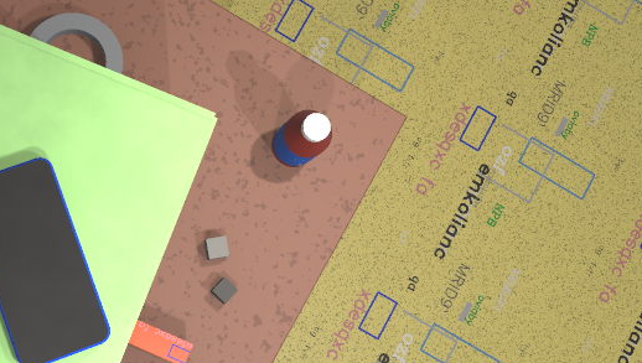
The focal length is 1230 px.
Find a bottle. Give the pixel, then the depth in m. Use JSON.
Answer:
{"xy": [301, 138], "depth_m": 1.347}

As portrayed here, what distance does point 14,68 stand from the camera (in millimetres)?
1006

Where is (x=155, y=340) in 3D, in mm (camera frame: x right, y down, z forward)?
(-180, 172, 1332)

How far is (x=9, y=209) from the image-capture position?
3.231 feet

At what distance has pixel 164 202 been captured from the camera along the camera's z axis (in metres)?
1.019

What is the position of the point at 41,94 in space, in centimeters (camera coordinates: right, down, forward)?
(-23.2, -7.2, 100.8)

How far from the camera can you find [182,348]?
133.6 cm

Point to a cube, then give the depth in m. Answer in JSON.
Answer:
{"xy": [216, 248], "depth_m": 1.415}

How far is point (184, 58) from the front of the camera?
1.456 meters

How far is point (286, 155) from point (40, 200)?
1.519ft

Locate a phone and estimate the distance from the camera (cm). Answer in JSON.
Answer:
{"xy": [35, 263], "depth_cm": 98.4}

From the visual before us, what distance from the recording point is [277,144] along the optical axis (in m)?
1.428

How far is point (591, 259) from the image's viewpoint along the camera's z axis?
2.212 metres

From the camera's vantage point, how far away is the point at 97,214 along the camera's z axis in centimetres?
100.7
